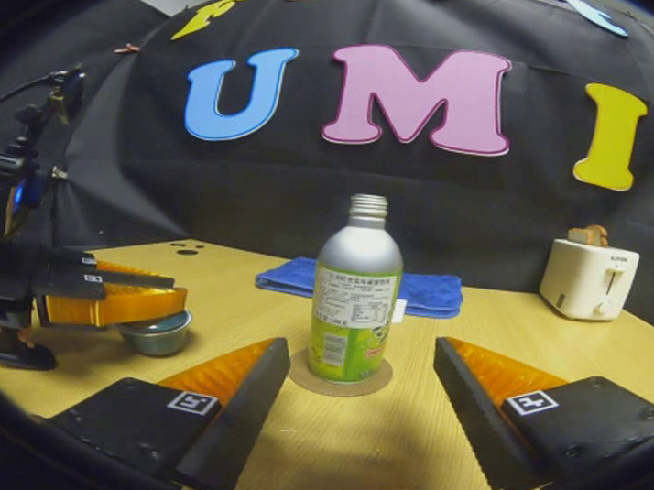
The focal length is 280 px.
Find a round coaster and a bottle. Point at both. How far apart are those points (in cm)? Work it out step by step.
Round coaster: at (310, 382), depth ≈ 21.1 cm
Bottle: at (358, 260), depth ≈ 18.5 cm
Gap in the image plane ≈ 12.8 cm
Depth gap = 21.1 − 18.5 = 2.6 cm
Straight-line distance = √(gap in the image plane² + depth gap²) = √(12.8² + 2.6²) = 13.1 cm
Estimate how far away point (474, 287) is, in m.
0.560
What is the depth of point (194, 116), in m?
0.485
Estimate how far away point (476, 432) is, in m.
0.071
